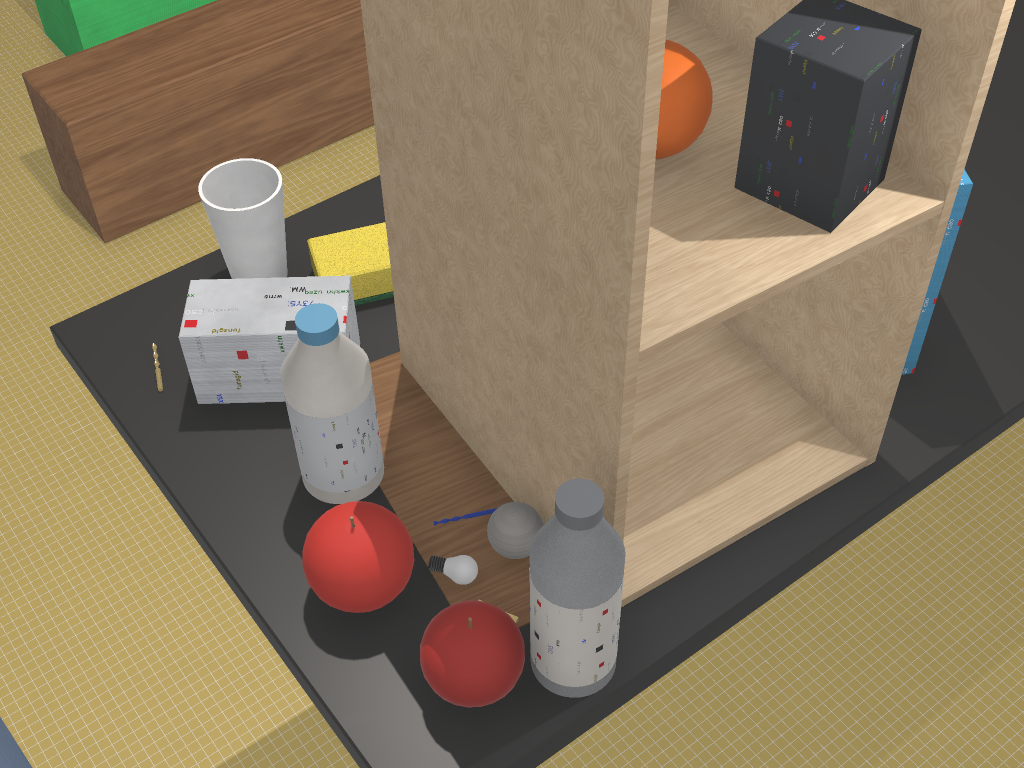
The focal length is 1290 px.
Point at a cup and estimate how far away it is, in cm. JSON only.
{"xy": [249, 227], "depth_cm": 111.4}
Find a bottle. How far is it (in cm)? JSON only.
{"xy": [575, 593], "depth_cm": 80.5}
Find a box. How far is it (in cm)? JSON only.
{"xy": [824, 108], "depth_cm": 75.9}
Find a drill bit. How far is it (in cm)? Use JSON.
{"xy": [466, 516], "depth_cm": 100.3}
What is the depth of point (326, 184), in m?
2.536
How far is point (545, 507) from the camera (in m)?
0.959
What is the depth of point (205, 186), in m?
1.128
